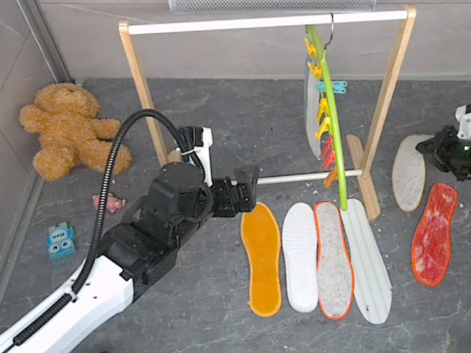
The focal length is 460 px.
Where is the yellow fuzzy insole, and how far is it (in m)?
(261, 240), 0.942 m
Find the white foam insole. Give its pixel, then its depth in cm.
(302, 261), 90.6 cm
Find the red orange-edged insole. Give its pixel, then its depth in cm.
(432, 237), 94.6 cm
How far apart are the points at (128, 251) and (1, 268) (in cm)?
58.1
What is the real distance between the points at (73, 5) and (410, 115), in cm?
86.3
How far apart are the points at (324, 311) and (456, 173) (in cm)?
35.7
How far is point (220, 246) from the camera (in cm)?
93.6
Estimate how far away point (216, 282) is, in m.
0.893
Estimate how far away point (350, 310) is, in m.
0.852
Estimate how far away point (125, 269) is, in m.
0.535
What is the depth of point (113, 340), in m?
0.823
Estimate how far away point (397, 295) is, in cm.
87.2
